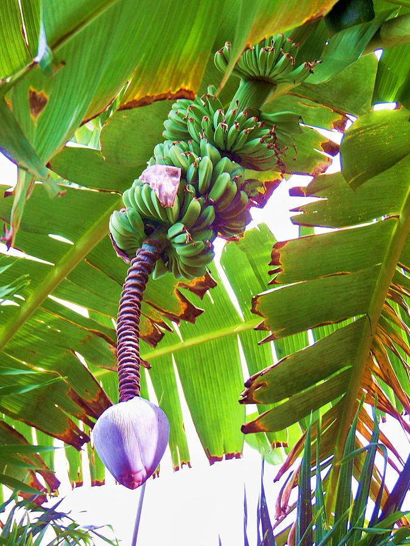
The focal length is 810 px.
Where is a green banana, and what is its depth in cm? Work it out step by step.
Position in the image: (205, 175)
Endpoints: (202, 195), (206, 155)
Span in pixels = √((206 - 202)² + (195 - 155)²) = 40 px
Real span ≈ 10.5 cm
Depth = focal length × real span / span in pixels = 810 × 10.5 / 40 = 212.6 cm
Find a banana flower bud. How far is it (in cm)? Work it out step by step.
Position in the image: (132, 440)
Endpoints: (126, 486), (136, 396)
Span in pixels = √((136 - 126)² + (486 - 396)²) = 91 px
Real span ≈ 18.9 cm
Depth = focal length × real span / span in pixels = 810 × 18.9 / 91 = 168.2 cm
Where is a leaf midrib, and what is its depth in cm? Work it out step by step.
Position in the image: (194, 342)
Endpoints: (93, 374), (259, 320)
Span in pixels = √((259 - 93)² + (374 - 320)²) = 175 px
Real span ≈ 72.8 cm
Depth = focal length × real span / span in pixels = 810 × 72.8 / 175 = 337.0 cm
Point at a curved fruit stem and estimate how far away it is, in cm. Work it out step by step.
Position in the image: (132, 319)
Endpoints: (121, 400), (147, 239)
Span in pixels = √((147 - 121)² + (400 - 239)²) = 163 px
Real span ≈ 37.1 cm
Depth = focal length × real span / span in pixels = 810 × 37.1 / 163 = 184.4 cm
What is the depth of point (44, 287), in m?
2.949
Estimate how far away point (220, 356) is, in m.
3.378
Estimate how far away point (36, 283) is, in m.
3.001
